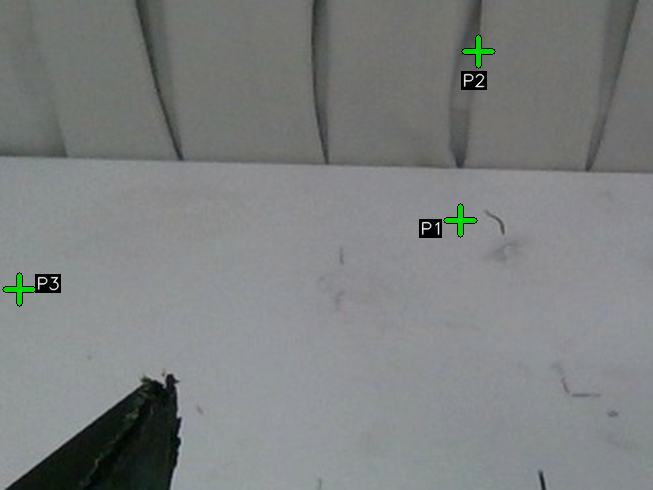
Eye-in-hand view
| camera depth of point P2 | 60.8 centimeters |
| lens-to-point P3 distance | 56.2 centimeters |
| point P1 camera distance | 61.9 centimeters |
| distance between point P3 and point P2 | 36.6 centimeters |
